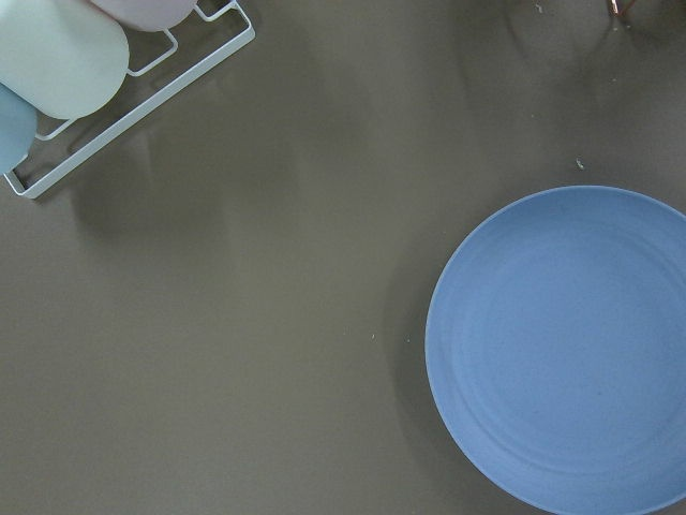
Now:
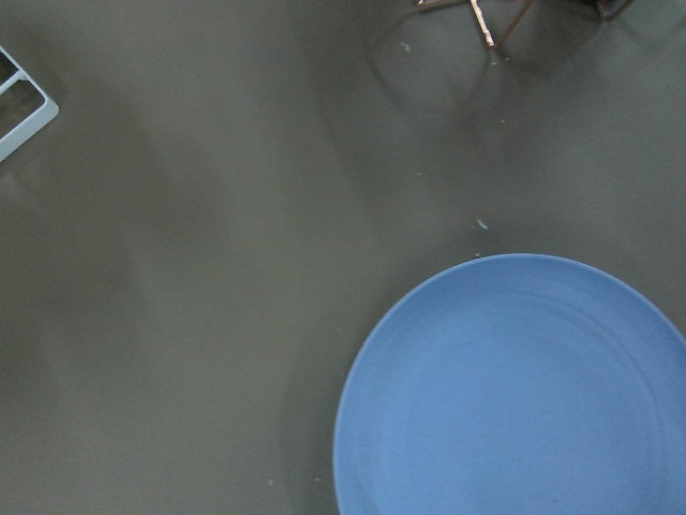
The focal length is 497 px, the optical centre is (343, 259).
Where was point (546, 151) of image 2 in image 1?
[649, 110]
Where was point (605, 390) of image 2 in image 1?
[663, 316]
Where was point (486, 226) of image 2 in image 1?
[582, 166]
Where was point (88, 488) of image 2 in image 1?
[242, 314]
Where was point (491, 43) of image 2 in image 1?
[616, 11]
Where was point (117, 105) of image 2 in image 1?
[298, 35]
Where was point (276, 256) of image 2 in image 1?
[402, 167]
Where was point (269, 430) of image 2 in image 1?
[378, 298]
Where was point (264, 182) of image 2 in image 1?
[402, 108]
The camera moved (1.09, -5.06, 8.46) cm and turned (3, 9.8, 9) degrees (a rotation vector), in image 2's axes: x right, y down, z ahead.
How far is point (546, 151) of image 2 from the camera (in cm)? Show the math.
In image 1: (649, 110)
Lens distortion: small
Without the rotation = (649, 110) rotated by (-3, -9.8, -9) degrees = (517, 113)
Parallax in y = 113 - 151 = -38 px
Pixels from centre = 113 - 259 = -146 px
Depth = (focal length * move down - pixels from centre * move ahead) / parallax = (497 * (-5.06) - (-146) * 8.46) / (-38) = (-2514.82 - (-1235.16)) / (-38) = -1279.66 / (-38) = 33.7 cm
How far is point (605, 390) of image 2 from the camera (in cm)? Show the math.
In image 1: (663, 316)
Lens distortion: small
Without the rotation = (663, 316) rotated by (-3, -9.8, -9) degrees = (561, 296)
Parallax in y = 296 - 390 = -94 px
Pixels from centre = 296 - 259 = 37 px
Depth = (focal length * move down - pixels from centre * move ahead) / parallax = (497 * (-5.06) - 37 * 8.46) / (-94) = (-2514.82 - 313.02) / (-94) = -2827.84 / (-94) = 30.1 cm
